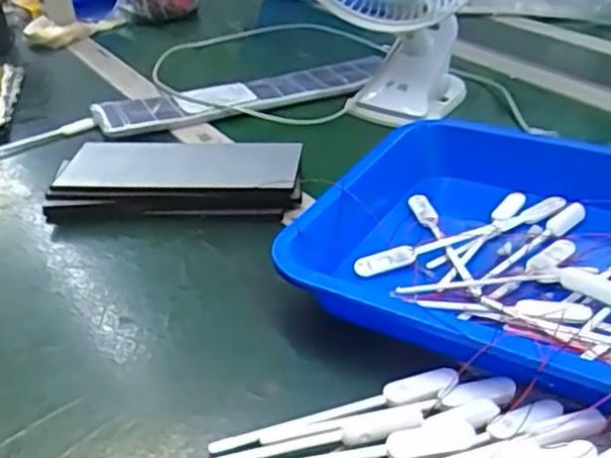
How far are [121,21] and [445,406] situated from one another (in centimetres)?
86.8

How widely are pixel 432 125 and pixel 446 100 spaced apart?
0.139 m

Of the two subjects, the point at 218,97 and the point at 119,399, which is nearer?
the point at 119,399

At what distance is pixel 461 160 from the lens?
594mm

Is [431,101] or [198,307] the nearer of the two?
[198,307]

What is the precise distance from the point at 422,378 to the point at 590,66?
0.618 m

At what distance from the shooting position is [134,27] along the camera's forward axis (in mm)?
1036

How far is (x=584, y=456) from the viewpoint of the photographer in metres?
0.324

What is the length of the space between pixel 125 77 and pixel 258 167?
359mm

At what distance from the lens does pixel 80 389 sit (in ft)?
1.355

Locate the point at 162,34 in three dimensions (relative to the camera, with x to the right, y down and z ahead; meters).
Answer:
(-0.211, -0.288, 1.016)

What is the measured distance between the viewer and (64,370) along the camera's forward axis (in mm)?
426

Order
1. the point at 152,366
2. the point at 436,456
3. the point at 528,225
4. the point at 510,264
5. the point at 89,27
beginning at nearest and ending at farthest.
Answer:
1. the point at 436,456
2. the point at 152,366
3. the point at 510,264
4. the point at 528,225
5. the point at 89,27

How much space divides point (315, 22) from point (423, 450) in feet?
2.341

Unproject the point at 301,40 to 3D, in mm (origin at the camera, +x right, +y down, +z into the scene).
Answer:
(-6, -274, 996)

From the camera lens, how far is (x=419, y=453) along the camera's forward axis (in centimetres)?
35.1

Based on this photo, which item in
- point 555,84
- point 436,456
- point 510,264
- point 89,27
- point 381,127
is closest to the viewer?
point 436,456

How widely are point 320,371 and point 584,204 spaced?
0.268m

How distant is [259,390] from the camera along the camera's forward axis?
405 millimetres

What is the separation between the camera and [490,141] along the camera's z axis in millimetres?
586

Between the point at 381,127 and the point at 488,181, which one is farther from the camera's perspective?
the point at 381,127

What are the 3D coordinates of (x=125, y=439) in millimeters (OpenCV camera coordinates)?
(-100, 117, 384)

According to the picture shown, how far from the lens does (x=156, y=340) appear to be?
1.479ft
